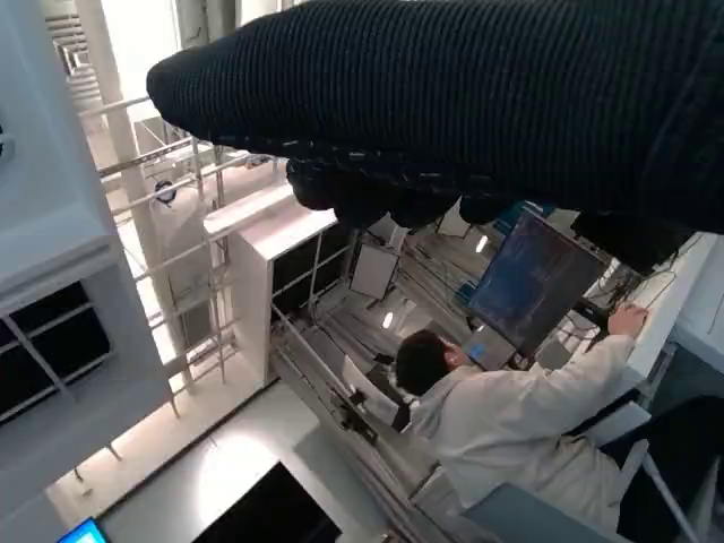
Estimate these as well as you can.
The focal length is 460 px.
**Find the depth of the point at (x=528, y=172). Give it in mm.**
65mm

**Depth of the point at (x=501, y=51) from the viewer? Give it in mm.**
61mm

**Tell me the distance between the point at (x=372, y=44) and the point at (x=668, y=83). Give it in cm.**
3.8cm

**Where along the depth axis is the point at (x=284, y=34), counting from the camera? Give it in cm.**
7.4cm

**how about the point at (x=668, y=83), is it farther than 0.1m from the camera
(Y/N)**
N

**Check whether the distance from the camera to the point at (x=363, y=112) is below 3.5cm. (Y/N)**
N

